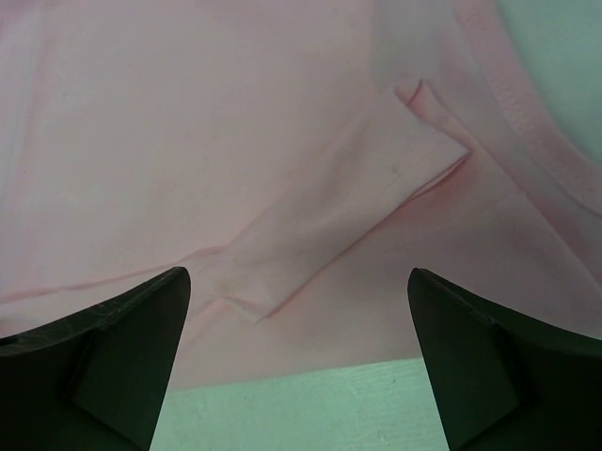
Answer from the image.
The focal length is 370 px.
how far away is the point at (162,173) from the camera in this shot
Measure in metres. 0.260
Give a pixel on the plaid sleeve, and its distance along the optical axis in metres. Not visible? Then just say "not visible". not visible
